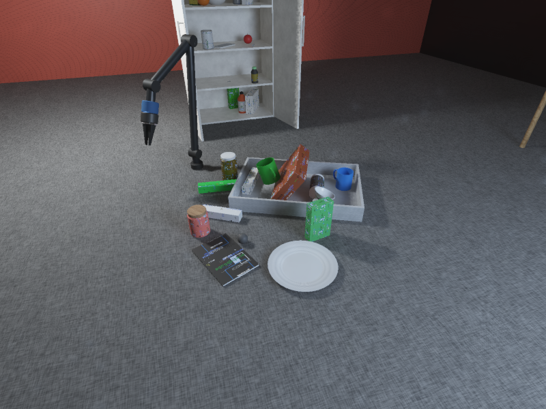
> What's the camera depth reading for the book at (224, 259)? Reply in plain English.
The camera's distance to the book at (224, 259) comes out to 1.22 metres.
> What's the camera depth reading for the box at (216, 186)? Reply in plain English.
The camera's distance to the box at (216, 186) comes out to 1.60 metres.
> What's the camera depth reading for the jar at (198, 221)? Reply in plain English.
The camera's distance to the jar at (198, 221) comes out to 1.28 metres.
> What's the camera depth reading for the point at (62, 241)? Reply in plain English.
The camera's distance to the point at (62, 241) comes out to 1.32 metres.
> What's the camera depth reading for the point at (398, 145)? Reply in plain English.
The camera's distance to the point at (398, 145) comes out to 2.05 metres.
